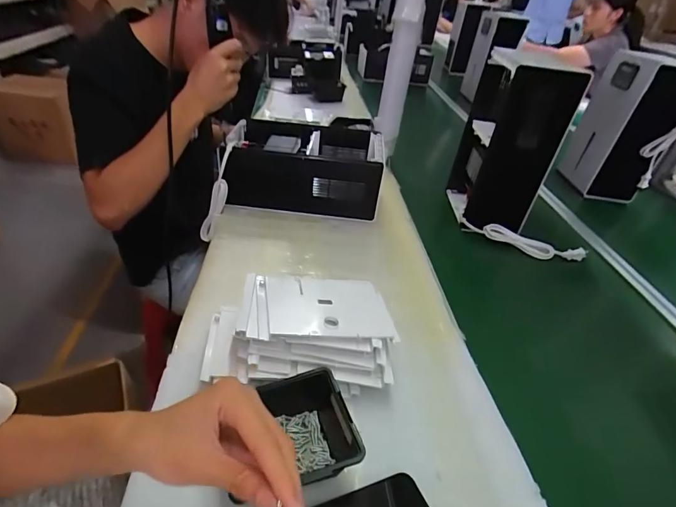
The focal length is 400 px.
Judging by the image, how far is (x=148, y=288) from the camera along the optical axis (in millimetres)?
1025

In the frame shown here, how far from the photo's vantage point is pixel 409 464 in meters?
0.455

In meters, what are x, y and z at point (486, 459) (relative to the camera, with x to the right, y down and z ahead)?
(0.175, 0.246, 0.477)

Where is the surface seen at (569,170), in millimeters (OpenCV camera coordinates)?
(708, -253, 1312)

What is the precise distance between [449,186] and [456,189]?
0.075 feet

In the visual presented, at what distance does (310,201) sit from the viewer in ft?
2.909

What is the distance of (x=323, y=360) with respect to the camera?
1.692ft

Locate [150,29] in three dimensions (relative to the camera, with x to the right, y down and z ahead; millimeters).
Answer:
(-356, -421, 768)

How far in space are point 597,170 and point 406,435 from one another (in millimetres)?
1067

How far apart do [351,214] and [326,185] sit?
3.35 inches

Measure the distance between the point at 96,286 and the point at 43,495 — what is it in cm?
135.4

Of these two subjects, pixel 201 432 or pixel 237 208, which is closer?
pixel 201 432

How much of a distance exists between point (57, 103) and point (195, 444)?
2.681 meters

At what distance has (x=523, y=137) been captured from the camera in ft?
2.661

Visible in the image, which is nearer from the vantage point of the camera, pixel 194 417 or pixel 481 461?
pixel 194 417

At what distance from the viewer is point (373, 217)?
35.58 inches

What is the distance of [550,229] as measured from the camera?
1.110 m

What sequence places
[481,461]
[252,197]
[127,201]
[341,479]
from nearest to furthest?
[341,479], [481,461], [127,201], [252,197]

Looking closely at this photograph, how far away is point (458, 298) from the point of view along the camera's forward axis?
1067 mm

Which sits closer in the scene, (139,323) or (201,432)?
(201,432)

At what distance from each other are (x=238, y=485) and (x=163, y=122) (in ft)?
2.010

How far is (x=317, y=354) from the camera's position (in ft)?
1.690

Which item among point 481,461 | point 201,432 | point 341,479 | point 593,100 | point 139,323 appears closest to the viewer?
point 201,432
